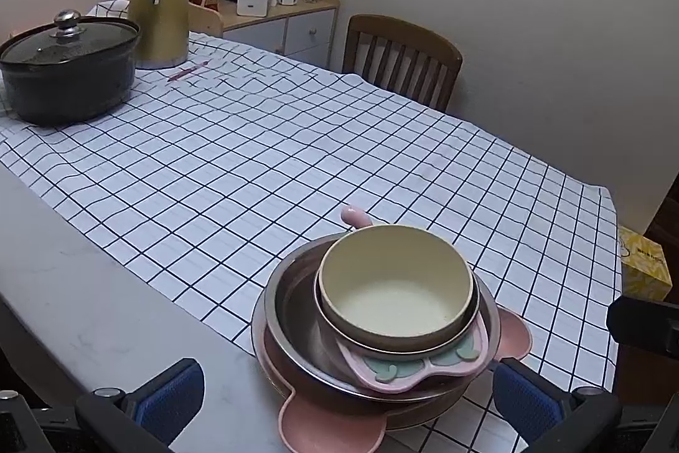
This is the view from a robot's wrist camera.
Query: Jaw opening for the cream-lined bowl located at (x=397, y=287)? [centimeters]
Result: Approx. 10.9 cm.
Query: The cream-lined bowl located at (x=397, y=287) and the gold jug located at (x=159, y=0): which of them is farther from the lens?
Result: The gold jug.
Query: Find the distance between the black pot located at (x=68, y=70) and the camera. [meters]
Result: Approx. 0.566 m.
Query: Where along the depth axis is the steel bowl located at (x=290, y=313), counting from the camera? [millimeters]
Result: Approx. 340 mm.
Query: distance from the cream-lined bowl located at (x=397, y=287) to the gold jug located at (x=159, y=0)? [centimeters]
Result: Approx. 78.8 cm.
